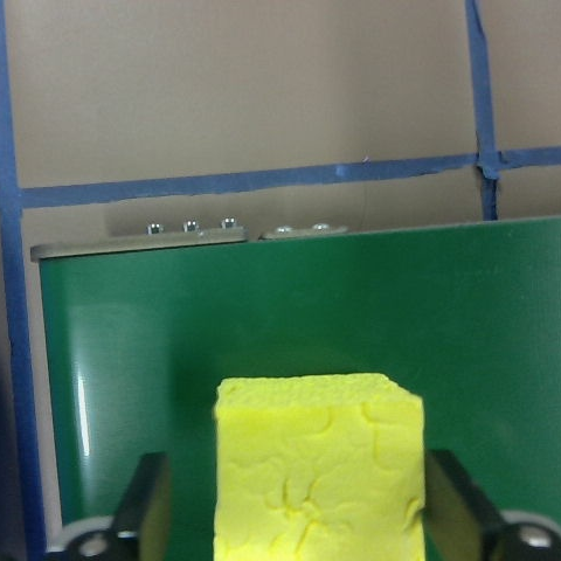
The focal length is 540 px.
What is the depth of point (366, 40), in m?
0.277
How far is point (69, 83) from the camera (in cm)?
26.9
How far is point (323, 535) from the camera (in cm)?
14.2
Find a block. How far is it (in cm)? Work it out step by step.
Location: (320, 452)
Endpoints: (217, 467), (422, 467)
Size in the image = 422 - 217 = 205 px
Actual size: about 5.4 cm
Distance = focal length * actual size / size in the image = 540 * 5.4 / 205 = 14.2 cm
